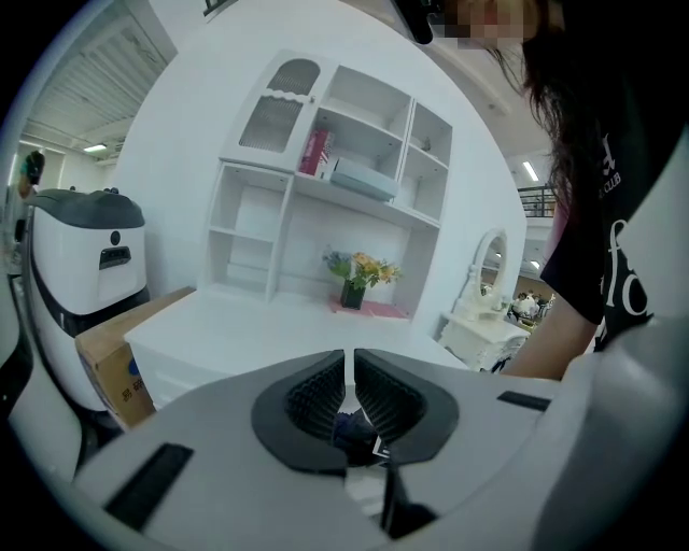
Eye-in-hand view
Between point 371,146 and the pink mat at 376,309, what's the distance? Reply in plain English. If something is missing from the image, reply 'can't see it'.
Estimated: 82.4 cm.
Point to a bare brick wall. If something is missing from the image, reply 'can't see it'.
can't see it
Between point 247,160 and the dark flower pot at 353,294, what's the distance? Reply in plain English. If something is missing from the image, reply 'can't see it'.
Estimated: 68.4 cm.
